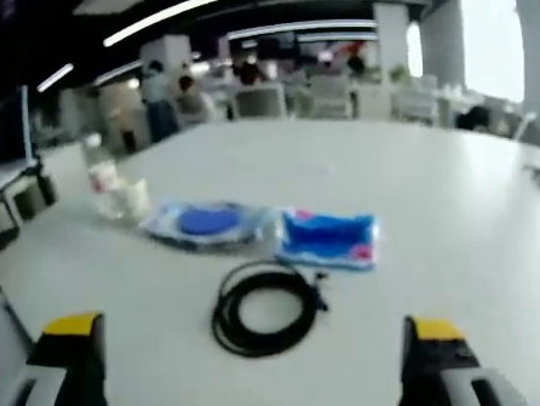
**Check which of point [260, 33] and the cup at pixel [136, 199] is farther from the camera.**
point [260, 33]

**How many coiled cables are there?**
Just one

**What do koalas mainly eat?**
Koalas mainly eat eucalyptus leaves.

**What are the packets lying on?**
They are lying on a white table.

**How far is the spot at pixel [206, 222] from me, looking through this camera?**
0.40 m.

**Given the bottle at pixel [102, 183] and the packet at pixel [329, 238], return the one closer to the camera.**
The packet is closer.

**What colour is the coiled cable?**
Black

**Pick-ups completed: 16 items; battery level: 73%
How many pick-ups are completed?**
16 items have been picked up so far.

